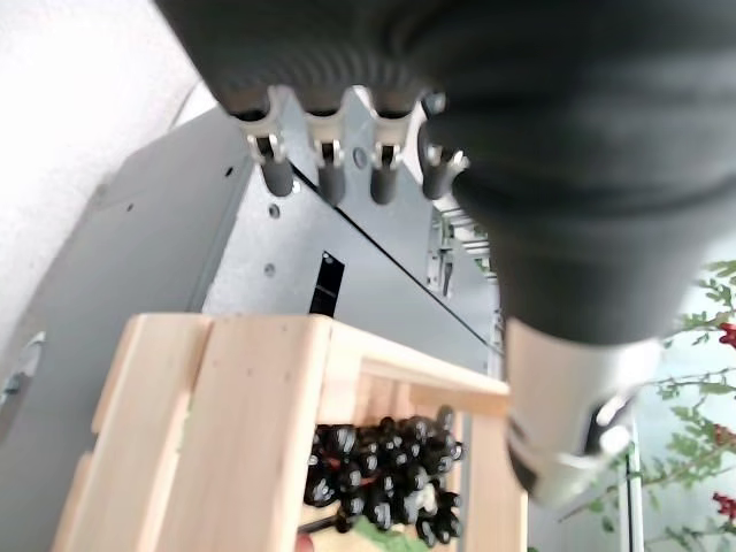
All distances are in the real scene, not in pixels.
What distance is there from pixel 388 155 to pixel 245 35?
85 mm

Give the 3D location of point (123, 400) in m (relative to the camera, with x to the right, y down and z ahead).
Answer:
(-0.112, 0.046, 0.160)

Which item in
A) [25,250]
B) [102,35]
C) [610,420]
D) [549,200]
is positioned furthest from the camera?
[102,35]

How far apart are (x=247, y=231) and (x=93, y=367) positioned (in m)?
0.158

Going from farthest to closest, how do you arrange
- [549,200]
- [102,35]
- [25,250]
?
[102,35] → [25,250] → [549,200]

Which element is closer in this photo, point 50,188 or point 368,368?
point 368,368

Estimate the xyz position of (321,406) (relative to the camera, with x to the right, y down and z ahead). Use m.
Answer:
(-0.017, 0.034, 0.111)

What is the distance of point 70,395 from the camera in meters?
0.276

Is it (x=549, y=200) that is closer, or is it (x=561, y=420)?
(x=549, y=200)

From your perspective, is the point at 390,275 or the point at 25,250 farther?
the point at 25,250

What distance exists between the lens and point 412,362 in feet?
0.560

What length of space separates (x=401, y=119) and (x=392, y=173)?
3.4 centimetres

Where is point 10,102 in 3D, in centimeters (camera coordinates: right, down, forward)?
(-46.9, -25.0, 45.5)

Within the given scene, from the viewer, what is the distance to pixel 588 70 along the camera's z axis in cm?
4.2

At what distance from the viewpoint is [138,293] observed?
0.926ft

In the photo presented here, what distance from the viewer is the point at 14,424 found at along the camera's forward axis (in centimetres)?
31.4

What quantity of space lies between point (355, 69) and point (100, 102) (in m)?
0.679

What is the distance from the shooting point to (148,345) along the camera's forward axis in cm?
16.6

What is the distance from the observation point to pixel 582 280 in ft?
0.191

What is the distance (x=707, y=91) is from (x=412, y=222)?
1.463 feet

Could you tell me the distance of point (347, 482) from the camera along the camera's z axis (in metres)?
0.243

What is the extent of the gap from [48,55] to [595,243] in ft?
2.389

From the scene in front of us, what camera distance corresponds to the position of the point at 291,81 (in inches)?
3.00
